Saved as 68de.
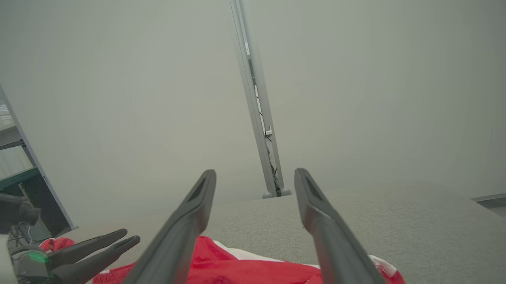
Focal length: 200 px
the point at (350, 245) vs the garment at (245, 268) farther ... The garment at (245, 268).
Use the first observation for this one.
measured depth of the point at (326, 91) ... 632 mm.
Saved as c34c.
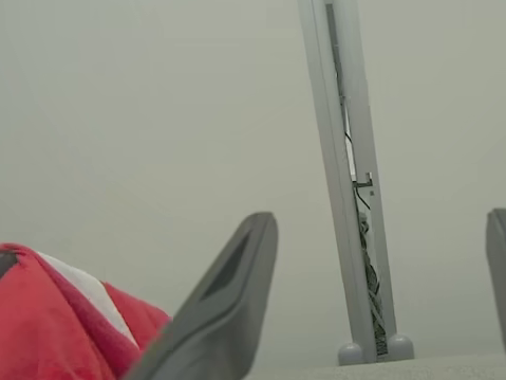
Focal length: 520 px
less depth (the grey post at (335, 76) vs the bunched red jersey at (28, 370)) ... The bunched red jersey.
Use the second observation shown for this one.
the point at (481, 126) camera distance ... 638 mm.
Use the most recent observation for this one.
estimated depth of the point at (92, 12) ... 711 mm.
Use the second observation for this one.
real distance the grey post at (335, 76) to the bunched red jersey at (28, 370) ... 523 mm.
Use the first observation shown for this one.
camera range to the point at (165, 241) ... 69 mm.
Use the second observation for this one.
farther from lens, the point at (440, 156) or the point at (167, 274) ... The point at (167, 274).
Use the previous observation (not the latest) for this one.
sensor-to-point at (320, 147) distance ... 678 mm.
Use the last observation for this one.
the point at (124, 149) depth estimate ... 761 mm.
